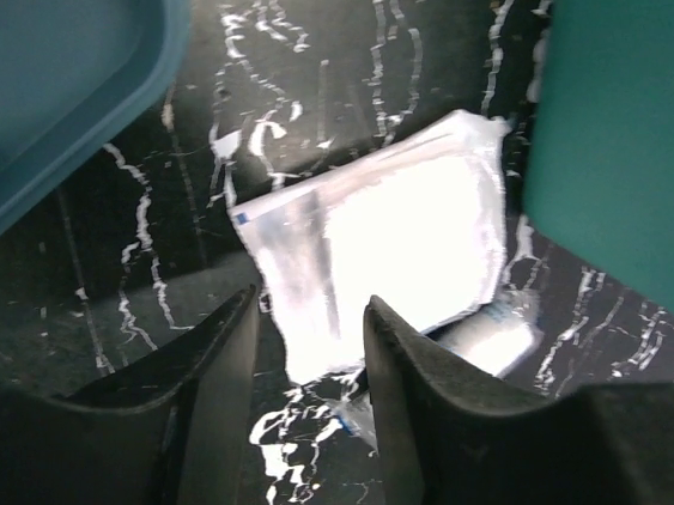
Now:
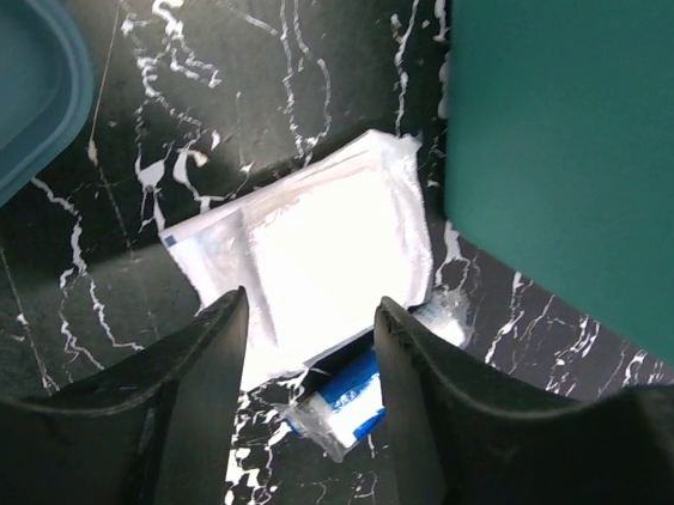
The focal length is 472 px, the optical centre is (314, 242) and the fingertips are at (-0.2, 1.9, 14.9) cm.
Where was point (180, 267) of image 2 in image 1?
[247, 248]
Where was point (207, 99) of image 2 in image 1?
[291, 66]
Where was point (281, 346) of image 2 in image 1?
[343, 339]
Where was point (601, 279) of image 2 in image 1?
out of view
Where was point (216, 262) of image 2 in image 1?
[285, 245]
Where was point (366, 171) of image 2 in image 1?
[451, 155]
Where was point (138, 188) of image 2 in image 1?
[210, 159]
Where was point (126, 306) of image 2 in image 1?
[187, 287]
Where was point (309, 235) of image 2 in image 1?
[388, 220]
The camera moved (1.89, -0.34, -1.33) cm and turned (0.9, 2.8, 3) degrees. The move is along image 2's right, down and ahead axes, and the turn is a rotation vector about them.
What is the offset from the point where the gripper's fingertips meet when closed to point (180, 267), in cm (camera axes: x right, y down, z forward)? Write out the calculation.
Match in image 1: (247, 248)
Lens distortion: small
With the camera's turn undone = (247, 248) rotated by (-0.9, -2.8, -3) degrees = (224, 260)
Parallax in x = 224 - 180 = 44 px
Pixels from centre = 224 - 314 = -90 px
Depth = (focal length × move right - pixels from centre × move ahead) / parallax = (472 × 1.89 - (-90) × (-1.33)) / 44 = (892.08 - 119.7) / 44 = 772.38 / 44 = 17.6 cm
Right of the camera = (x - centre x) × depth / focal length = (180 - 314) × 17.6 / 472 = -5.0 cm
Down from the camera = (y - centre y) × depth / focal length = (267 - 242) × 17.6 / 472 = 0.9 cm
Offset = (right, down, depth) - fingertips = (-5.0, 0.9, 17.6) - (-0.2, 1.9, 14.9) = (-4.8, -1.0, 2.7) cm
Would closing now pinch that exact spot? no
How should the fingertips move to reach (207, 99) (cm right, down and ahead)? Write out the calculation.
Match in image 1: (291, 66)
Lens distortion: small
With the camera's turn undone = (291, 66) rotated by (-0.9, -2.8, -3) degrees = (259, 76)
Parallax in x = 259 - 207 = 52 px
Pixels from centre = 259 - 314 = -55 px
Depth = (focal length × move right - pixels from centre × move ahead) / parallax = (472 × 1.89 - (-55) × (-1.33)) / 52 = (892.08 - 73.15) / 52 = 818.93 / 52 = 15.7 cm
Right of the camera = (x - centre x) × depth / focal length = (207 - 314) × 15.7 / 472 = -3.6 cm
Down from the camera = (y - centre y) × depth / focal length = (99 - 242) × 15.7 / 472 = -4.8 cm
Offset = (right, down, depth) - fingertips = (-3.6, -4.8, 15.7) - (-0.2, 1.9, 14.9) = (-3.4, -6.7, 0.8) cm
Would closing now pinch that exact spot? no
